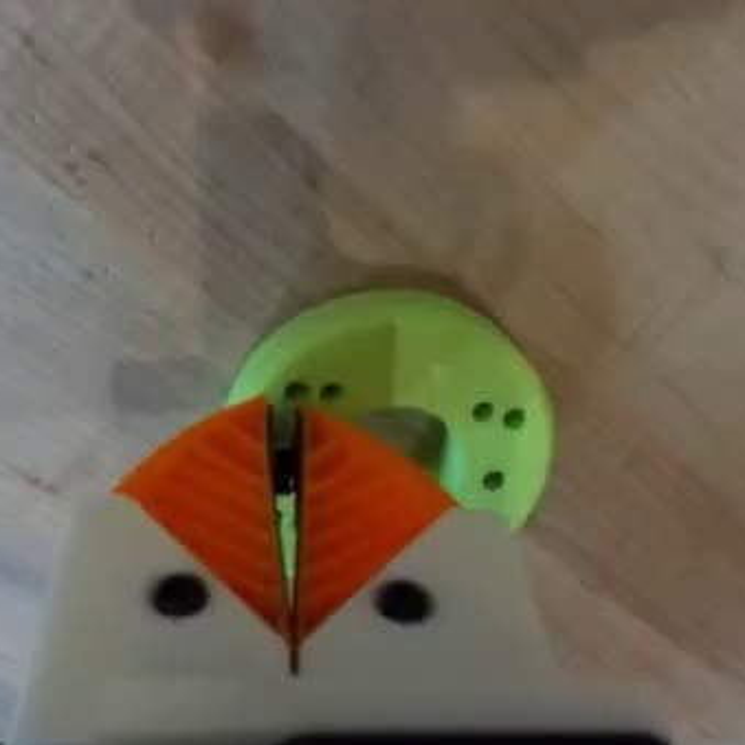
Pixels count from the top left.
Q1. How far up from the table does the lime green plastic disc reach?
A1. ~0.040 m

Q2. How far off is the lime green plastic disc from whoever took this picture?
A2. ~0.175 m

